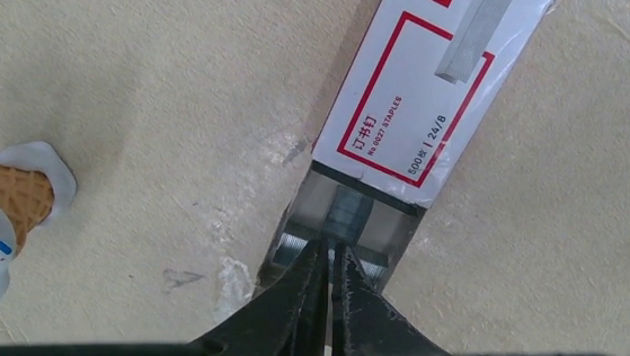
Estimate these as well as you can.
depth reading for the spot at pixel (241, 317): 89mm
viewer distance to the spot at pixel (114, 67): 151mm
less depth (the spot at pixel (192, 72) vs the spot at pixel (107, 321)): the spot at pixel (192, 72)
